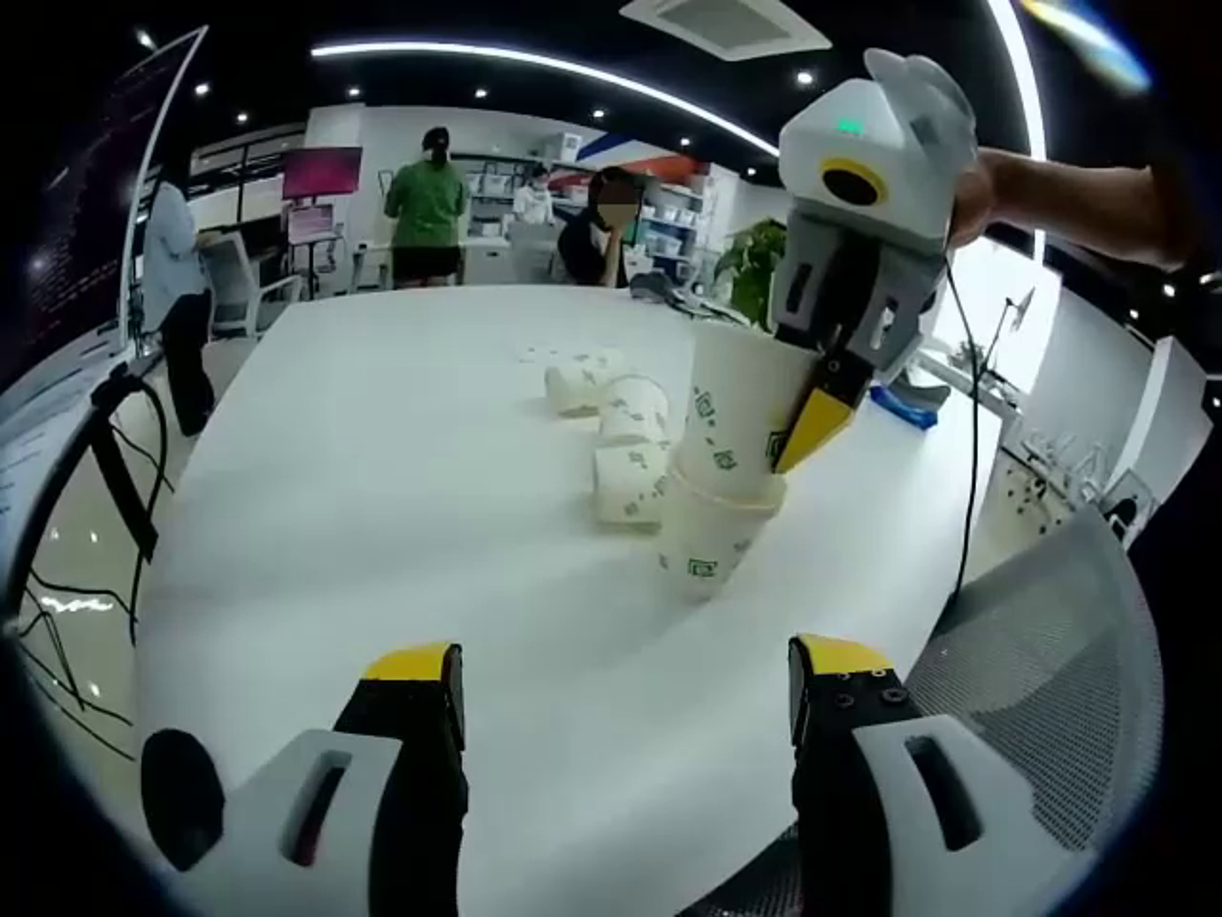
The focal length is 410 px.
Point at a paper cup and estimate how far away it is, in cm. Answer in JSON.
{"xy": [749, 377], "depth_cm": 17.4}
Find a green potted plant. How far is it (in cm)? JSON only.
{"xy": [757, 249], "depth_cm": 77.4}
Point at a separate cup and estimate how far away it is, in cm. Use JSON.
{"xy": [575, 381], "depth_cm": 41.8}
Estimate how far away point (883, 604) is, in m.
0.267
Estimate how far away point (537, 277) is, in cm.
264.5
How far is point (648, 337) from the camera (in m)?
0.797
